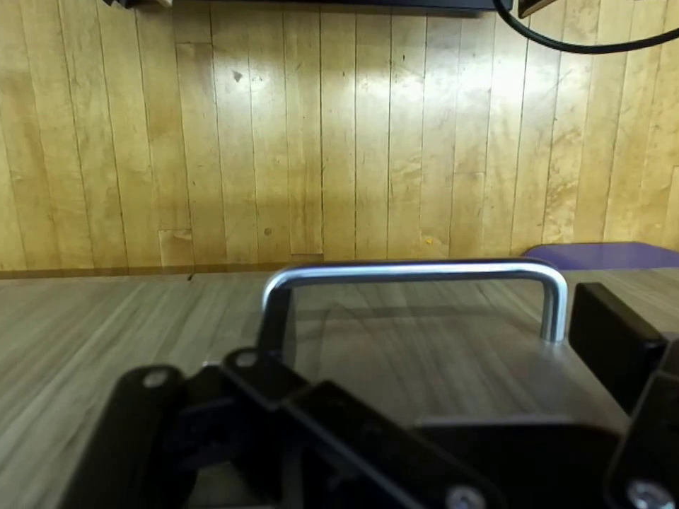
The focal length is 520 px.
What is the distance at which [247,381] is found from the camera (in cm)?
10.8

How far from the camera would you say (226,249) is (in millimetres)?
887

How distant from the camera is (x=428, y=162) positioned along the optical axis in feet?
2.88

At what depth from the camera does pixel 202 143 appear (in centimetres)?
84.4

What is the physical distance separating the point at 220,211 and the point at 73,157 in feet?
0.82

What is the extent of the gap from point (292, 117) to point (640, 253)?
0.62 m

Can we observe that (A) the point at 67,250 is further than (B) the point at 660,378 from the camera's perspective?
Yes

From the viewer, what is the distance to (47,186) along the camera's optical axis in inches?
33.38

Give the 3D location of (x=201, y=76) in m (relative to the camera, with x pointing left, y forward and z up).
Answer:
(0.218, 0.820, 0.282)

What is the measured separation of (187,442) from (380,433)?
4.9 centimetres

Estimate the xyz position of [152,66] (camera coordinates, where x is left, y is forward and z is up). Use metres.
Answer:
(0.294, 0.814, 0.297)

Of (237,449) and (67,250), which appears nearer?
(237,449)

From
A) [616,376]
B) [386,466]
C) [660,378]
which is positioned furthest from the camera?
[616,376]

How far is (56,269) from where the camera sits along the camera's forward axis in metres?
0.88

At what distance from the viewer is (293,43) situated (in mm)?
816

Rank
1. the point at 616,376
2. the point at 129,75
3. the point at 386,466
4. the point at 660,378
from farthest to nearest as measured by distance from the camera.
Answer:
the point at 129,75, the point at 616,376, the point at 660,378, the point at 386,466

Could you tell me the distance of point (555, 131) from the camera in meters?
0.88

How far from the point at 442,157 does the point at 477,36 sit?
197 millimetres

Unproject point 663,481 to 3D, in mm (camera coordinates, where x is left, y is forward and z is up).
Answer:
(-45, 73, -32)

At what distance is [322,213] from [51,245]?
1.505 ft

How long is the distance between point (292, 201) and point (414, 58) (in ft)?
1.00

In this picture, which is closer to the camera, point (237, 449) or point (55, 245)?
point (237, 449)

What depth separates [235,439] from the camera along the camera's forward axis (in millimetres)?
117
